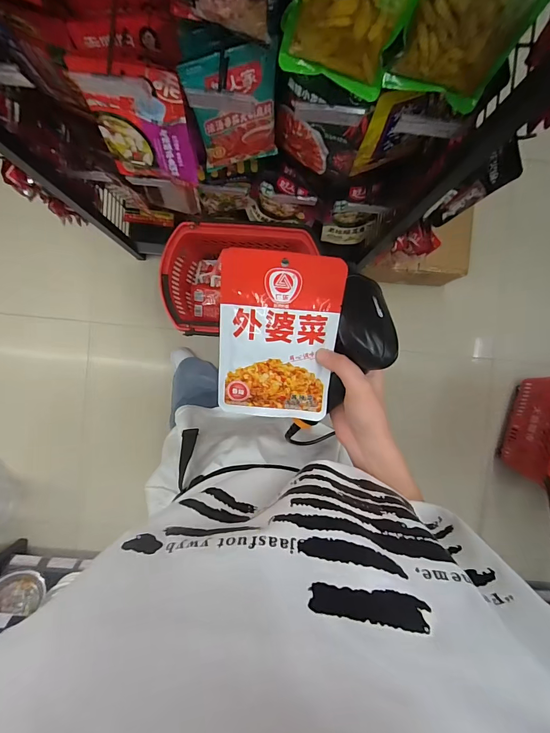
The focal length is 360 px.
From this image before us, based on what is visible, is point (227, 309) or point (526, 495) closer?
point (227, 309)

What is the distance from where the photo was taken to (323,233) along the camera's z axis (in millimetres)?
1079

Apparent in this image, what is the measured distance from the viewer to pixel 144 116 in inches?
24.32

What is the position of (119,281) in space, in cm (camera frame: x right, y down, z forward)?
(-61.7, -34.0, 144.1)

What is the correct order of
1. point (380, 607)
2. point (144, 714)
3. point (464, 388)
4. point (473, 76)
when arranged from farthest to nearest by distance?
point (464, 388), point (473, 76), point (380, 607), point (144, 714)

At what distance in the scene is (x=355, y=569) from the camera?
24.0 cm

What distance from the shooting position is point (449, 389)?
1.75 metres

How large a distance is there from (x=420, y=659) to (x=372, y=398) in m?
0.20

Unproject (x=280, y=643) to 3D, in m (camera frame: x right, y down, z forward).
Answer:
(0.003, 0.148, 0.193)

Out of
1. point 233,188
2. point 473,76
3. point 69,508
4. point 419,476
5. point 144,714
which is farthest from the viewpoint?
point 419,476

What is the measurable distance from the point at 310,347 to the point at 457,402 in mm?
1589

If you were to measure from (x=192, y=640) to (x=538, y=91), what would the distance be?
62.9 centimetres

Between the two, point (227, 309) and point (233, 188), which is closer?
point (227, 309)

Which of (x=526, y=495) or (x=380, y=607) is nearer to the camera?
(x=380, y=607)

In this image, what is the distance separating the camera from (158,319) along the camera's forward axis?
141.6 cm

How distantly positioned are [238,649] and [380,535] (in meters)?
0.13

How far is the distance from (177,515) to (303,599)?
12.9cm

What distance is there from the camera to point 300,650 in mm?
192

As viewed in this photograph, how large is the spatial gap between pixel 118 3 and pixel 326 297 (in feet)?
2.00

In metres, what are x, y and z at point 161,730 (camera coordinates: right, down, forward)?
(-0.048, 0.155, 0.154)

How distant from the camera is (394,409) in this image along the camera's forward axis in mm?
2037

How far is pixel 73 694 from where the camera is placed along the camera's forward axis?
0.17 metres

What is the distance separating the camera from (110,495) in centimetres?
135.1
